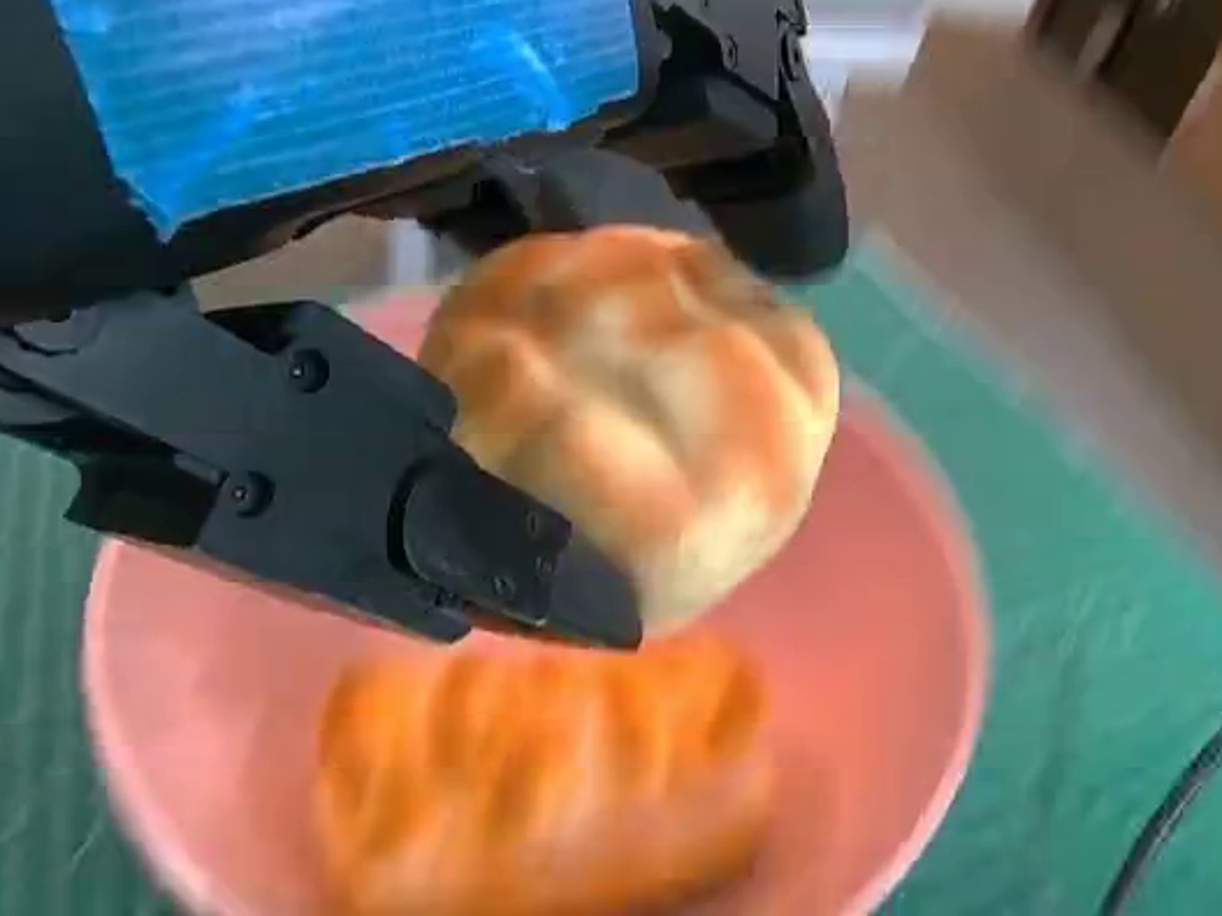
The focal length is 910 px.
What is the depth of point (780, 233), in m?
0.16
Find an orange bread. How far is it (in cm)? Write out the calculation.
Location: (536, 780)
Endpoints: (313, 779), (777, 770)
Apparent size = √((777 - 313)² + (779 - 770)²) = 464 px
Physical size ≈ 10.2 cm
Distance = focal length · physical size / apparent size = 910 · 10.2 / 464 = 20.0 cm
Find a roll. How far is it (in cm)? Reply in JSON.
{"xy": [643, 411], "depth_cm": 13.5}
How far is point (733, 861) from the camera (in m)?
0.19
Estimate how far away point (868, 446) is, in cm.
24.8
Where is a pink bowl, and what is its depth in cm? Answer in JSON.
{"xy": [919, 664], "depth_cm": 21.0}
